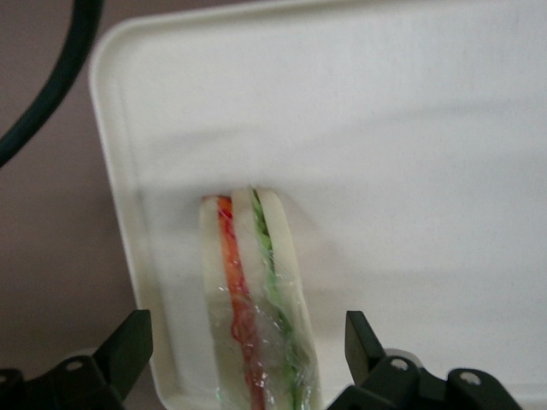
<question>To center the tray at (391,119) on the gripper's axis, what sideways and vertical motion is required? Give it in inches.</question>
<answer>3.1 in right, 3.9 in up</answer>
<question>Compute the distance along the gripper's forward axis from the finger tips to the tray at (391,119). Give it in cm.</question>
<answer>4.2 cm</answer>
